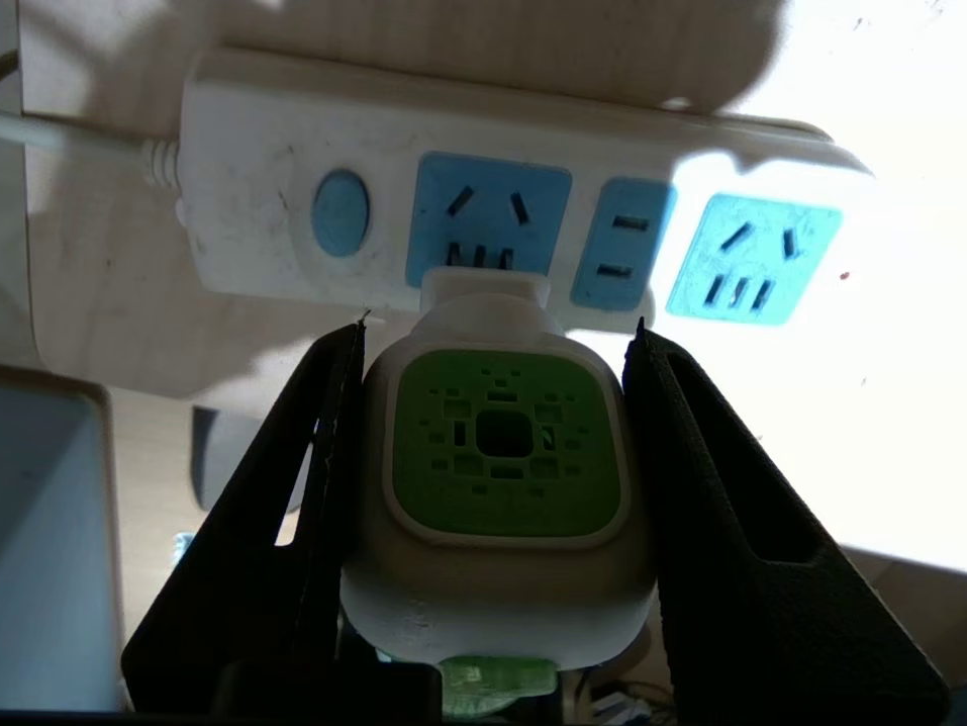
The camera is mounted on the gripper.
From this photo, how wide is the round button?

0.013 metres

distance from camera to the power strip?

0.144 metres

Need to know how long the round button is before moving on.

0.020 metres

